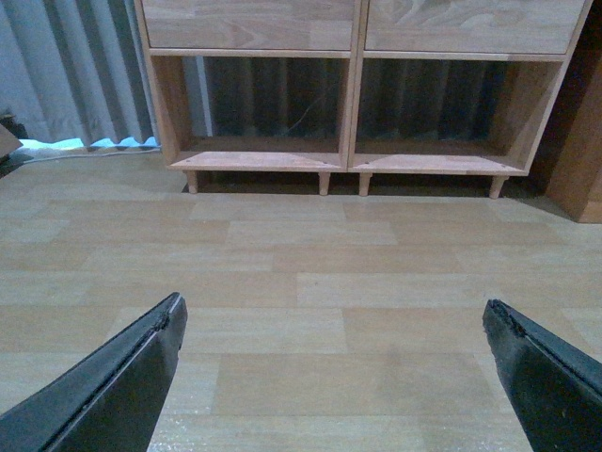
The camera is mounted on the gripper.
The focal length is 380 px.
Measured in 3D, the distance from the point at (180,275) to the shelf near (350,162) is 68.0 cm.
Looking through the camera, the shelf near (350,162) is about 127.3 cm away.
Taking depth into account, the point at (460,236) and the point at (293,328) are 58.3 cm apart.
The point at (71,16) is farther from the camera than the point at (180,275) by 48.1 cm.
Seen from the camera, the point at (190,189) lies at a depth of 127.9 cm.
